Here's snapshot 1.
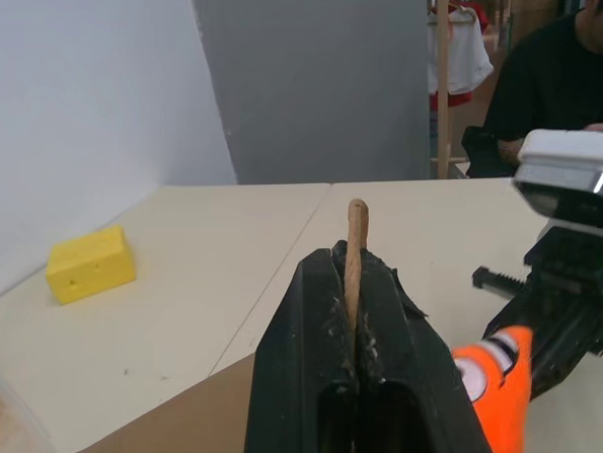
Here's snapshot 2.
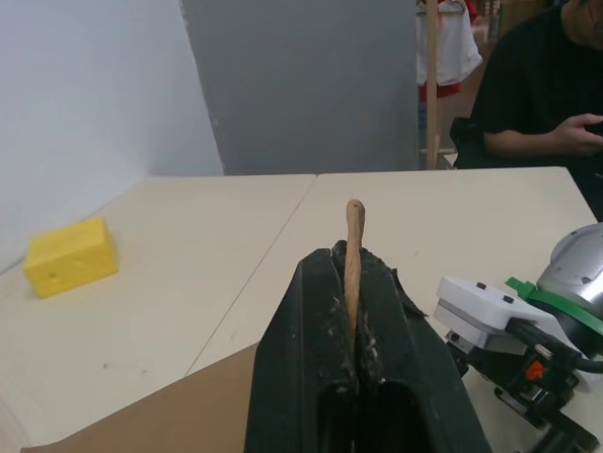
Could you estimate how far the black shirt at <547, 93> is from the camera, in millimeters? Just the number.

915

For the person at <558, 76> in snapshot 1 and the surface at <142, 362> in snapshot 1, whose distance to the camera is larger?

person at <558, 76> in snapshot 1

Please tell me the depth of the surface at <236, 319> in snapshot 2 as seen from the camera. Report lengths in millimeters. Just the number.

422

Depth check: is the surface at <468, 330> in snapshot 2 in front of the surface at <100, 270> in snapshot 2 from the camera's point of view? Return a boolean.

True

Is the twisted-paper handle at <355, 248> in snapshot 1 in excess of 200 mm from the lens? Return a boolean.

False

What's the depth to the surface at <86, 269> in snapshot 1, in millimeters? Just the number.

525

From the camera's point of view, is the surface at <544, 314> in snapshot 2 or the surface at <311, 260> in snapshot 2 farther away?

surface at <544, 314> in snapshot 2

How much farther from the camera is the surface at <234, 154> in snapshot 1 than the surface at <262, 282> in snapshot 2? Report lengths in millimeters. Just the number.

589

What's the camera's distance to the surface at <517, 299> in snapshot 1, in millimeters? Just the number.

200

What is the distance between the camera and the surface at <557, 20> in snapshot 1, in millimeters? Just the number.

937

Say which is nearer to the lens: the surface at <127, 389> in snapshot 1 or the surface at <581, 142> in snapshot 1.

surface at <581, 142> in snapshot 1

